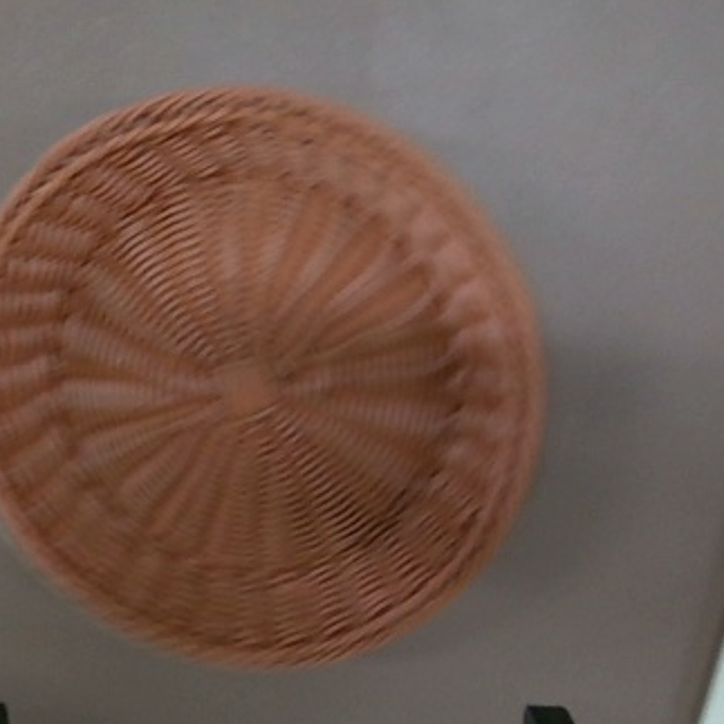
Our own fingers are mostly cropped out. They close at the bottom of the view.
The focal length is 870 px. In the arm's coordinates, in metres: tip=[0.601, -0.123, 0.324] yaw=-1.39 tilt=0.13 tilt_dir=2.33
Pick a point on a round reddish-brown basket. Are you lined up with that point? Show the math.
Round reddish-brown basket: at (254, 377)
Where the gripper would land: (375, 399)
Gap right in the image ≈ -0.065 m
Gap up in the image ≈ 0.011 m
Image right, in the arm's axes = (cos(yaw), sin(yaw)) = (cos(-1.39), sin(-1.39)) = (0.180, -0.984)
Image up, in the arm's axes = (-sin(yaw), cos(yaw)) = (0.984, 0.180)
Move = gap right · image right + gap up · image up = -0.065 · (0.180, -0.984) + 0.011 · (0.984, 0.180) = (-0.001, 0.066) m
Goal = tip + move = (0.601, -0.123) + (-0.001, 0.066) = (0.600, -0.057) m
Distance to move = √((-0.001)² + 0.066²) = 0.066 m
Lined up (within 0.02 m)? 0.066 ≥ 0.02, so no
